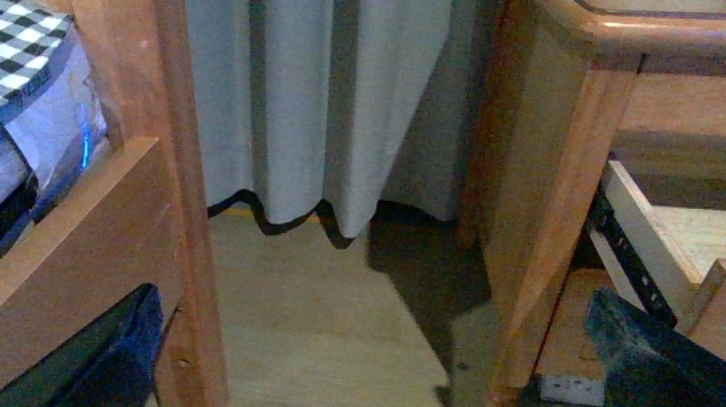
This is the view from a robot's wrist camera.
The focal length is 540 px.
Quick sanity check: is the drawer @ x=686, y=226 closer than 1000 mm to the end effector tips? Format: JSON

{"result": true}

